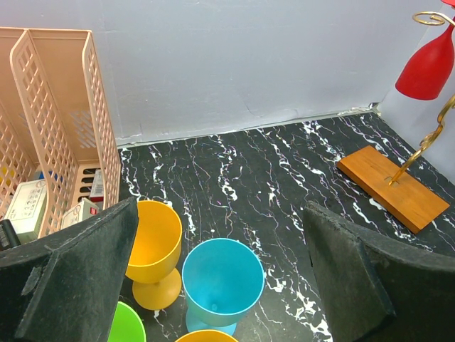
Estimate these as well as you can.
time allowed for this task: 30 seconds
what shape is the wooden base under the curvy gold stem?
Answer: a flat rectangle
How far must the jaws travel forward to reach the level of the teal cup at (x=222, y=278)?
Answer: 44 millimeters
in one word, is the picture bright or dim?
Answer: bright
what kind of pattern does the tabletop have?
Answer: black marble with white veins
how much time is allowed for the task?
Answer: 30 seconds
